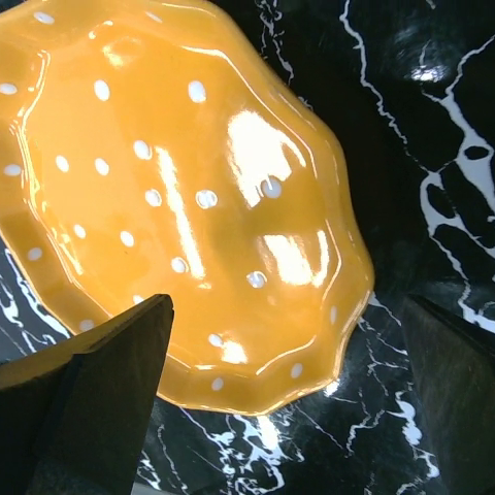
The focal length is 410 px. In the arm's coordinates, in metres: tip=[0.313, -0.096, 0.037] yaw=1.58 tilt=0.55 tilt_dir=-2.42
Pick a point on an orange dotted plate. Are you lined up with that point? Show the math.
Orange dotted plate: at (152, 164)
Where the gripper would land: (304, 277)
Offset right in the picture: about -0.068 m
Offset up in the picture: about 0.042 m
Picture right, in the arm's axes = (cos(yaw), sin(yaw)) = (cos(1.58), sin(1.58)) = (-0.009, 1.000)
Picture up, in the arm's axes = (-sin(yaw), cos(yaw)) = (-1.000, -0.009)
Move = offset right * picture right + offset up * picture up = -0.068 * (-0.009, 1.000) + 0.042 * (-1.000, -0.009) = (-0.041, -0.068) m
Target = tip + move = (0.313, -0.096) + (-0.041, -0.068) = (0.272, -0.164) m
Distance to move = sqrt((-0.041)^2 + (-0.068)^2) = 0.079 m
Lined up (within 0.02 m)? 0.079 >= 0.02, so no
